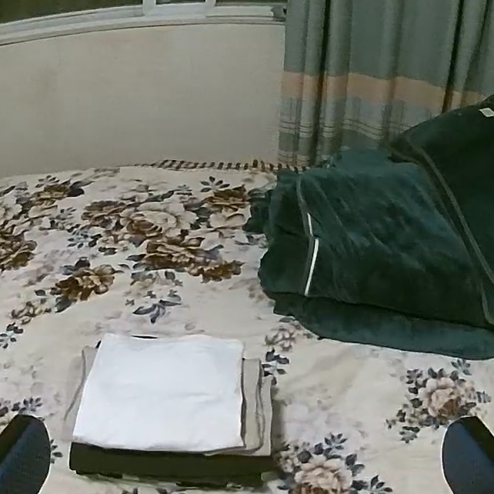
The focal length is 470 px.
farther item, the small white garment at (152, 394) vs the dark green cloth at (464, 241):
the dark green cloth
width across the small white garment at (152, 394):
0.314 m
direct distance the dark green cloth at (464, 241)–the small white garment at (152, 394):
0.933 m
